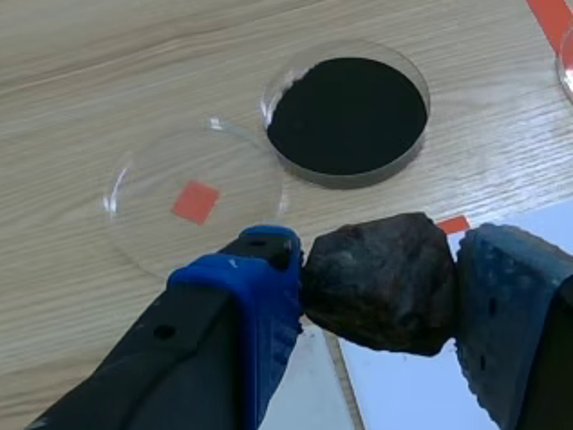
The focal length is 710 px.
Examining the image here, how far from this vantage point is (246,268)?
0.120 metres

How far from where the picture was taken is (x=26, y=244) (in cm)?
37.0

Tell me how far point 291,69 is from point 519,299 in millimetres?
302

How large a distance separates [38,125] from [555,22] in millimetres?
295

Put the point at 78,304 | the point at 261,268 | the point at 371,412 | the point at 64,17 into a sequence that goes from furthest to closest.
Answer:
the point at 64,17 → the point at 78,304 → the point at 371,412 → the point at 261,268

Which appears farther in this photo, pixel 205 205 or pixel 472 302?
pixel 205 205

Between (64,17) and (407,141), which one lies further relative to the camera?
(64,17)

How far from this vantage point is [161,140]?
1.287 ft

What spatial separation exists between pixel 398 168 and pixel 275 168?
63mm

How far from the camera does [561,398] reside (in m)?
0.107

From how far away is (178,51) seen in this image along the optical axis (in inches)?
16.65

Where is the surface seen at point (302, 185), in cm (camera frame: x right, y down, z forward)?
(0.9, -1.5, 36.6)

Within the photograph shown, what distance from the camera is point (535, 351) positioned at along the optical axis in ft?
0.373

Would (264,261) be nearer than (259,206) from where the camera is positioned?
Yes

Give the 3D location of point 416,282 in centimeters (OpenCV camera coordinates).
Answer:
(2.5, 1.3, 13.4)

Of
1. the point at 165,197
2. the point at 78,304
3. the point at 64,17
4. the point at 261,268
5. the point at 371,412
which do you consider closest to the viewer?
the point at 261,268

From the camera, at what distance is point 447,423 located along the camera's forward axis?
29.5 cm

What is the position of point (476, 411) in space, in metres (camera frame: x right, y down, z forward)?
(0.081, 0.084, 0.296)

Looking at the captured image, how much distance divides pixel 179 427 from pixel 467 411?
227 millimetres

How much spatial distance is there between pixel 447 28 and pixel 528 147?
0.091 m

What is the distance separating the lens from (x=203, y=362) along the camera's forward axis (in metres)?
0.102

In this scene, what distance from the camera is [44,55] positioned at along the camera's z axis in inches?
17.16

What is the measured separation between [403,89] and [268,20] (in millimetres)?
98
